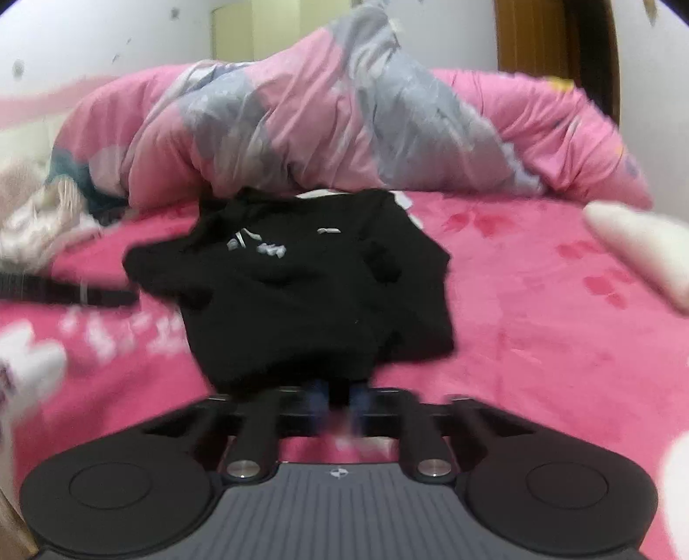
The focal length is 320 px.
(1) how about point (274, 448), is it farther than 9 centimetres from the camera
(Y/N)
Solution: N
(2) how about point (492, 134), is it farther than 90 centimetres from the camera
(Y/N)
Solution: N
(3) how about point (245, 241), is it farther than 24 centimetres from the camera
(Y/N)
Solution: Y
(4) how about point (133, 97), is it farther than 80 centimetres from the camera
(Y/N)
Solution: N
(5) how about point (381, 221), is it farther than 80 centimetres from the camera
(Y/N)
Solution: N
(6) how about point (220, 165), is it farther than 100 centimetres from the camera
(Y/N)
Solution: N
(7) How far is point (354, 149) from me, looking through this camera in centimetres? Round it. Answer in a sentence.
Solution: It's about 54 centimetres away.
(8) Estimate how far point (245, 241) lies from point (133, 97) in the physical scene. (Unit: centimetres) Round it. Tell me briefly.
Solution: About 40 centimetres.
